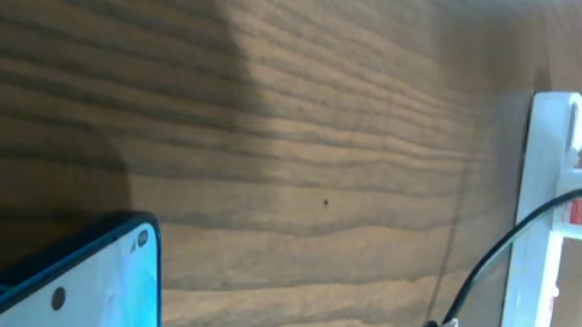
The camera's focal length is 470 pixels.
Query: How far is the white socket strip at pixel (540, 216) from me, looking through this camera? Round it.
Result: It's roughly 15 in from the lens.
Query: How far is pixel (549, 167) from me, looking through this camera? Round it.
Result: It's roughly 15 in from the lens.
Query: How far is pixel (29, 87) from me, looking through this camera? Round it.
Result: It's roughly 3 in from the lens.
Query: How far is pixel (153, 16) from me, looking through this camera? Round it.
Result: It's roughly 4 in from the lens.
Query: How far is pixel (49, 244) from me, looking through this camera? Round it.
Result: It's roughly 4 in from the lens.
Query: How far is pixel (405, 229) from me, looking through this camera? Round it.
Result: It's roughly 9 in from the lens.
